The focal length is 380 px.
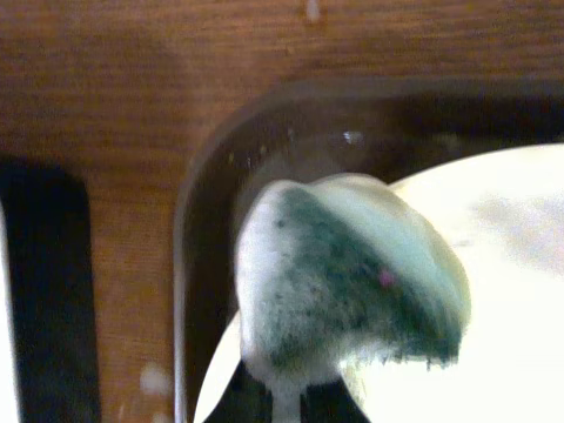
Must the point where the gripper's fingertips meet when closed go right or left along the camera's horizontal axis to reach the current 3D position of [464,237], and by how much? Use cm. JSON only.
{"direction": "right", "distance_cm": 5.1}

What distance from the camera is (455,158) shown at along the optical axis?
11.6 cm

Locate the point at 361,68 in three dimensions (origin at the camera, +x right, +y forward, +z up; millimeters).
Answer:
(25, 121, 46)

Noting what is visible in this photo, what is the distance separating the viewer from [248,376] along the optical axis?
69 millimetres

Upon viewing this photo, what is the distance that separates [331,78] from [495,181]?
5.8cm

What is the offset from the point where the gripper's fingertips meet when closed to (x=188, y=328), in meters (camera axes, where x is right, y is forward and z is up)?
(-0.037, 0.049, -0.010)

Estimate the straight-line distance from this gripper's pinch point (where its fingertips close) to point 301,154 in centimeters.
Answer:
6.1

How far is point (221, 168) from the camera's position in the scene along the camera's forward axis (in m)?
0.134

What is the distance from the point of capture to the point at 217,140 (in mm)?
134

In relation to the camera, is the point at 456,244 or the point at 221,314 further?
the point at 221,314

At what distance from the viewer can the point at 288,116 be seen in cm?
12.5

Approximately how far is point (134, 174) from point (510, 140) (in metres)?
0.128

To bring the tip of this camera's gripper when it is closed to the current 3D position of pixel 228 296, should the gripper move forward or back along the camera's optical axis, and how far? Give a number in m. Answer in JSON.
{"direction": "forward", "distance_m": 0.043}

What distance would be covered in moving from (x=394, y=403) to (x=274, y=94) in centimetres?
10.7

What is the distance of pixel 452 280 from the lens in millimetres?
105

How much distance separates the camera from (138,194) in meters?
0.144

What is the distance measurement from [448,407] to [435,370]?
0.042ft

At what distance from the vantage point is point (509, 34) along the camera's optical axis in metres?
0.111

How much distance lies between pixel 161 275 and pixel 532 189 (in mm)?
125

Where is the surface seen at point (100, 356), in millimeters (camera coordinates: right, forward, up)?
(-74, 156, -59)

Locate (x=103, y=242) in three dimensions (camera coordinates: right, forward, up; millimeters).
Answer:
(-69, 149, -12)

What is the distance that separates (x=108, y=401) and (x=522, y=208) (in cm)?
16.7

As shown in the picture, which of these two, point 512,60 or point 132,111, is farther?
point 132,111

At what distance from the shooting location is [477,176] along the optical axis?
4.01 inches

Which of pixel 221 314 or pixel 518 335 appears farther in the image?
pixel 221 314
